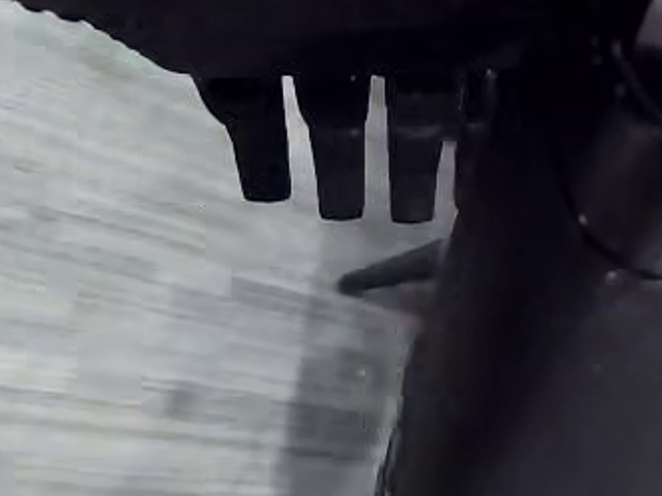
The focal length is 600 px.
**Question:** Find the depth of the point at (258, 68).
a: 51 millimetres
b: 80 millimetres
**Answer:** b

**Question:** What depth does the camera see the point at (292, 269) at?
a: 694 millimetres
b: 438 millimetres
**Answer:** a

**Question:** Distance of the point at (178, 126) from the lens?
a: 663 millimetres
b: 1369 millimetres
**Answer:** a

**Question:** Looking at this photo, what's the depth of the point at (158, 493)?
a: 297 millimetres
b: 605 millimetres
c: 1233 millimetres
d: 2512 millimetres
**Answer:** b

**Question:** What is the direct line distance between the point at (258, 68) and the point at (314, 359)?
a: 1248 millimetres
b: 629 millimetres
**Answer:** b

